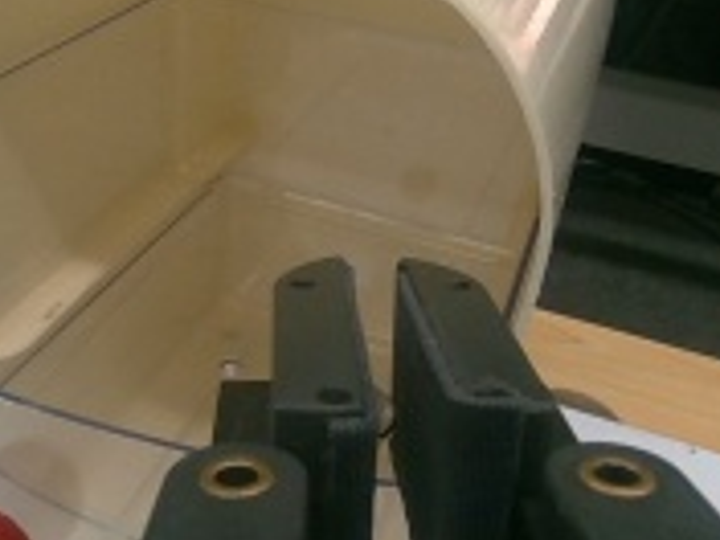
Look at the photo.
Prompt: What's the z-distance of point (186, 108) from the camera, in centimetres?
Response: 28.2

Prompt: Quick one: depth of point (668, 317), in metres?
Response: 1.683

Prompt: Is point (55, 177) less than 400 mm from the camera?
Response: Yes.

